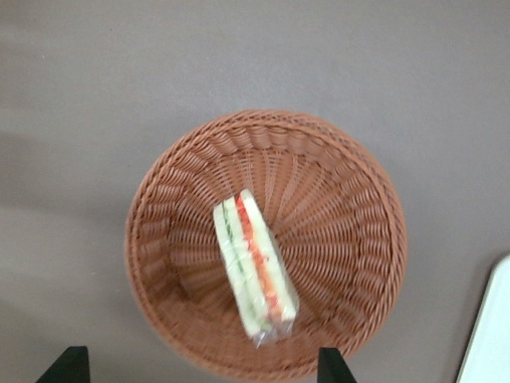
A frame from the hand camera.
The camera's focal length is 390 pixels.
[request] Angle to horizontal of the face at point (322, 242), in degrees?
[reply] Around 4°
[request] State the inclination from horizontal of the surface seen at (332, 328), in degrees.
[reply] Around 59°
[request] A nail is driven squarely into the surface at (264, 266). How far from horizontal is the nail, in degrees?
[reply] Around 49°
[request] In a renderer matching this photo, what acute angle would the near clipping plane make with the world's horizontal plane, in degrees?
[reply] Around 5°
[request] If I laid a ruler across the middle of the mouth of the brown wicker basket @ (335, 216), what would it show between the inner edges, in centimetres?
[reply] Around 27.3cm
